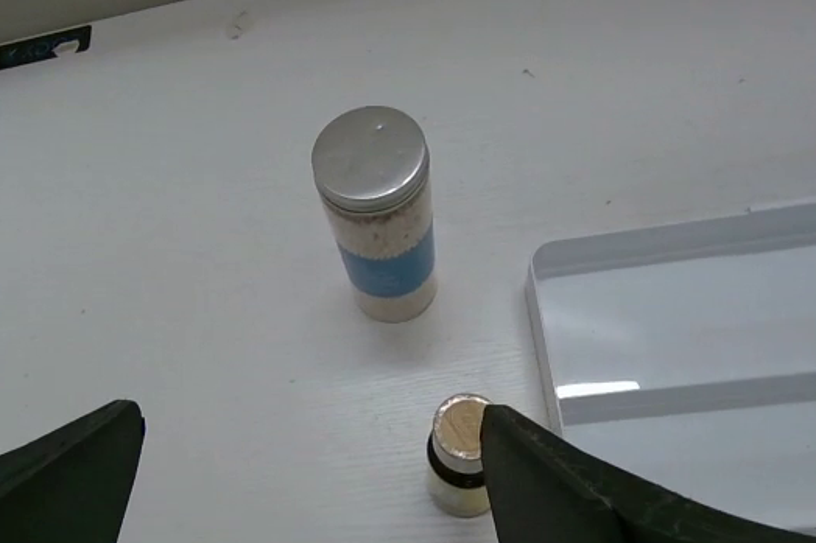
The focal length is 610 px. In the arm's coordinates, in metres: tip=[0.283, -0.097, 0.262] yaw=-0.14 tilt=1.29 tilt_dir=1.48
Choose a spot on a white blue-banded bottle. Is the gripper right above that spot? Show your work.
White blue-banded bottle: at (369, 154)
Going straight down, the gripper lands at: (385, 532)
Error right in the image ≈ 0.009 m (measured parallel to the ground, though from here the point appears left of the landing spot)
Error up in the image ≈ 0.161 m
Image right, in the arm's axes = (cos(yaw), sin(yaw)) = (cos(-0.14), sin(-0.14)) = (0.990, -0.140)
Image up, in the arm's axes = (-sin(yaw), cos(yaw)) = (0.140, 0.990)
Move = error right · image right + error up · image up = 0.009 · (0.990, -0.140) + 0.161 · (0.140, 0.990) = (0.031, 0.158) m
New position = tip + move = (0.283, -0.097) + (0.031, 0.158) = (0.314, 0.061) m
Distance to move = √(0.031² + 0.158²) = 0.161 m
Lined up (within 0.02 m)? 0.161 ≥ 0.02, so no
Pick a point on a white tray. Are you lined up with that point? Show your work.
White tray: at (689, 338)
Going straight down, the gripper lands at: (385, 532)
Error right in the image ≈ 0.195 m
Error up in the image ≈ 0.112 m
Image right, in the arm's axes = (cos(yaw), sin(yaw)) = (cos(-0.14), sin(-0.14)) = (0.990, -0.140)
Image up, in the arm's axes = (-sin(yaw), cos(yaw)) = (0.140, 0.990)
Move = error right · image right + error up · image up = 0.195 · (0.990, -0.140) + 0.112 · (0.140, 0.990) = (0.209, 0.084) m
New position = tip + move = (0.283, -0.097) + (0.209, 0.084) = (0.492, -0.013) m
Distance to move = √(0.209² + 0.084²) = 0.225 m
Lined up (within 0.02 m)? 0.225 ≥ 0.02, so no
